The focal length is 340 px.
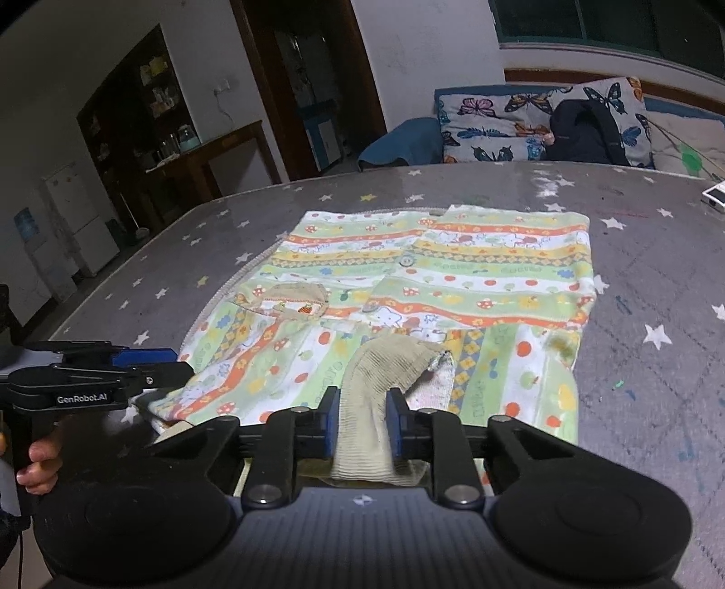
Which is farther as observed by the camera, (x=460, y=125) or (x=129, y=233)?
(x=129, y=233)

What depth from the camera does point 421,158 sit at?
1.314 meters

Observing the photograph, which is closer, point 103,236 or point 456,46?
point 456,46

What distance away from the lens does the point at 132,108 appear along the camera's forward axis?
8.503ft

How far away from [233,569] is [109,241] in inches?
174.85

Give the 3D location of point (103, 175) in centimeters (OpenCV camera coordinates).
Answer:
(-328.7, -173.8, 304.0)

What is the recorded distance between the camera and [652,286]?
194 millimetres

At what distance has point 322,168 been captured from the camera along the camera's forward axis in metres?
3.048

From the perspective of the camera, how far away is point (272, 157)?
231.5 cm

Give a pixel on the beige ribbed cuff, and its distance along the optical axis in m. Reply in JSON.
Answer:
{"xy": [385, 372], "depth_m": 0.145}

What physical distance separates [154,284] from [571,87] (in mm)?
1868

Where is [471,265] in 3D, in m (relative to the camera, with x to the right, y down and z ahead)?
(0.093, -0.040, 0.276)

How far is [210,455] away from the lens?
0.216 ft

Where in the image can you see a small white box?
(716, 195)

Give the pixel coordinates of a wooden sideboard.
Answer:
(204, 168)

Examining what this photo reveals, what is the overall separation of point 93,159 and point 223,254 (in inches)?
176.12

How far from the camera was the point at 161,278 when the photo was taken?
0.441m

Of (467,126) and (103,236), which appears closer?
(467,126)

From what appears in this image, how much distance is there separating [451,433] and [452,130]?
1.745 meters

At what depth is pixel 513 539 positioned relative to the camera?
0.040 m
